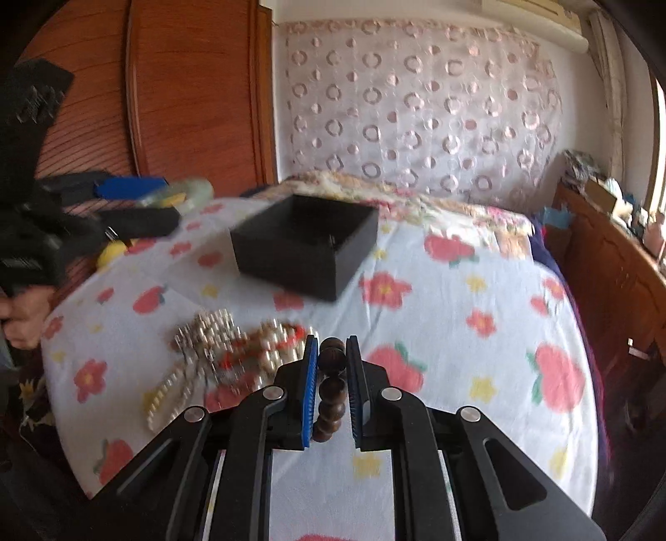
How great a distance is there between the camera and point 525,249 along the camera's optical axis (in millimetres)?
847

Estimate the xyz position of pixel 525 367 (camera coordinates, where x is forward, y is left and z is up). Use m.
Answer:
(0.175, -0.177, -0.080)

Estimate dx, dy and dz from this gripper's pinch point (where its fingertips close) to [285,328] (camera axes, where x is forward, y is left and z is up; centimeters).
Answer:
(6.6, 3.7, -0.1)

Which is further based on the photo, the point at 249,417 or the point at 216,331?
the point at 216,331

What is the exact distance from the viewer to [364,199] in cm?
121.5

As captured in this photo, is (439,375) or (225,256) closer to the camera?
(439,375)

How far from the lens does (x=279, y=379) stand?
90 millimetres

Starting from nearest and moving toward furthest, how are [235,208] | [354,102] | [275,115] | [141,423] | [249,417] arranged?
[249,417] → [141,423] → [235,208] → [354,102] → [275,115]

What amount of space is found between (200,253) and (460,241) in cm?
38.1

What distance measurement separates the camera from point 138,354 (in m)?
0.191

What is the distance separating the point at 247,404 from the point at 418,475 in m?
0.054

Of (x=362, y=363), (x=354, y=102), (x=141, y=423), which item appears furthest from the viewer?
(x=354, y=102)

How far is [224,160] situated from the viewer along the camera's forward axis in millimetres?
1061

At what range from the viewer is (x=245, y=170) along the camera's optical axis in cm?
122.4

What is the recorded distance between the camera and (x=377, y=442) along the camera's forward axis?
66mm

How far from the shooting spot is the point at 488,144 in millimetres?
1469

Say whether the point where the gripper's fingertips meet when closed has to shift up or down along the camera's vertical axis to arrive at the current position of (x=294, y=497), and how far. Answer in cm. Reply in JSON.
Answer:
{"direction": "down", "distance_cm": 9.5}

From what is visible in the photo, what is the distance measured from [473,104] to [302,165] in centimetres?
158.8

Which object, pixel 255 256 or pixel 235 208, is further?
pixel 235 208

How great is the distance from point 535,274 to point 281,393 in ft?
1.234

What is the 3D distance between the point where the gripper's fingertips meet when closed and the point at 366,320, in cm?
10.8

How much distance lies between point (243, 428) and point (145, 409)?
0.166 metres

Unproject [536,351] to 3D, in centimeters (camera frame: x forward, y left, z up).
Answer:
(18.6, -20.2, -7.0)

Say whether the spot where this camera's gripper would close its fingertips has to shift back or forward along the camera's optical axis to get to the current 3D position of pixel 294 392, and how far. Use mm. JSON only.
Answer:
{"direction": "back", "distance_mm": 46}

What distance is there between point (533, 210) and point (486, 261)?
1960 mm

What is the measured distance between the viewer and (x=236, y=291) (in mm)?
266

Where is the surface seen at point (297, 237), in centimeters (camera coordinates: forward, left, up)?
(34.3, 4.6, 5.8)
